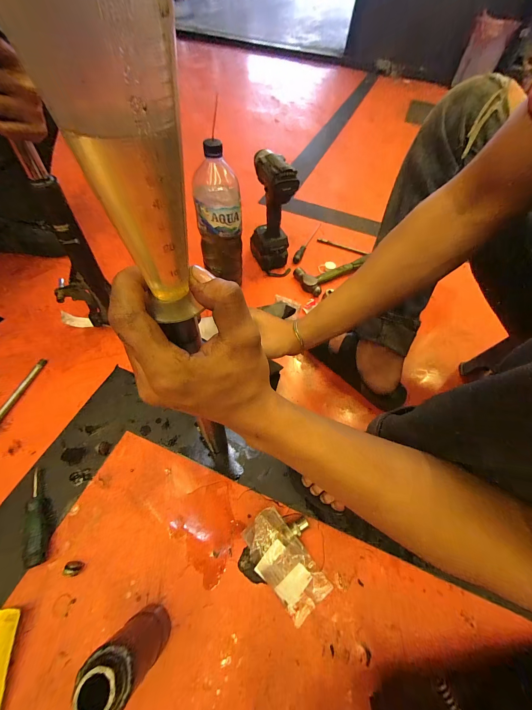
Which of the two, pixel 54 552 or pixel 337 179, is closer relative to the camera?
pixel 54 552

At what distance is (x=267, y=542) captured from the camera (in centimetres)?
38.8

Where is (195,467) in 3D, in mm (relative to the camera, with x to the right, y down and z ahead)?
(-123, 197, 457)

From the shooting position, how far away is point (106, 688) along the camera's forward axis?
0.722 ft

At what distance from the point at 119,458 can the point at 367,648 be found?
45.7 cm

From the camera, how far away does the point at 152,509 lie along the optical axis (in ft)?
1.38

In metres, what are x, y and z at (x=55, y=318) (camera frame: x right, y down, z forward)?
(-0.494, -0.085, 0.614)

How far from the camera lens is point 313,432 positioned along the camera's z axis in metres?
0.20

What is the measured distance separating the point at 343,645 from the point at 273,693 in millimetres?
103

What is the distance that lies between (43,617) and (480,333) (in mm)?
957

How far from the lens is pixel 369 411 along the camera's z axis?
0.53 meters

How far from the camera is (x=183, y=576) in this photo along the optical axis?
37.9 centimetres

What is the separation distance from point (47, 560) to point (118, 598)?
4.61 inches

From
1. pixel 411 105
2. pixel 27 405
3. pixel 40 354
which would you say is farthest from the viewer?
pixel 411 105

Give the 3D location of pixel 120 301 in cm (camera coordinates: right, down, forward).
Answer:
(-7.9, -2.9, 14.1)

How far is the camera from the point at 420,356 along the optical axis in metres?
0.62

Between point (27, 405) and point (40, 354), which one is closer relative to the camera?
point (27, 405)

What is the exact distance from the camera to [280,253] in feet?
2.33

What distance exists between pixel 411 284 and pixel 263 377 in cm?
24.1

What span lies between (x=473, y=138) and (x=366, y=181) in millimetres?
867

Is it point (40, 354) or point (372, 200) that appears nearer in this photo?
point (40, 354)

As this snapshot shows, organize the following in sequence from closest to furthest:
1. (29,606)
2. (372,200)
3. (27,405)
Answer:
(29,606) → (27,405) → (372,200)

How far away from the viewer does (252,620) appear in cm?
36.3
